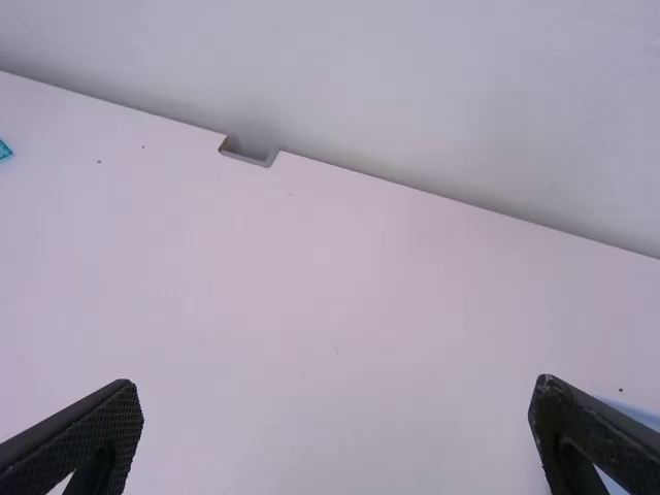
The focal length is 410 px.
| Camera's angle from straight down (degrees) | 34 deg |
